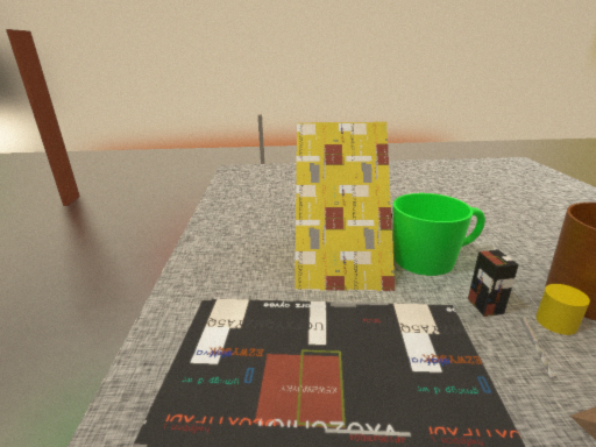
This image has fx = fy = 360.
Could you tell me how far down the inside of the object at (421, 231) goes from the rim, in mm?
68 mm
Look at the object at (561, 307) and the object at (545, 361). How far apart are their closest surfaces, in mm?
12 mm
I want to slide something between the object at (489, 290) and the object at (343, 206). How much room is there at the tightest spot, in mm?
77 mm
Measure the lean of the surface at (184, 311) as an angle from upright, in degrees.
90 deg
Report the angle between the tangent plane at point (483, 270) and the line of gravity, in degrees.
0 deg
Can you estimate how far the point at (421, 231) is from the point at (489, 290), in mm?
92 mm
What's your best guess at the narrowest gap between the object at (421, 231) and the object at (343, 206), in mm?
5 mm
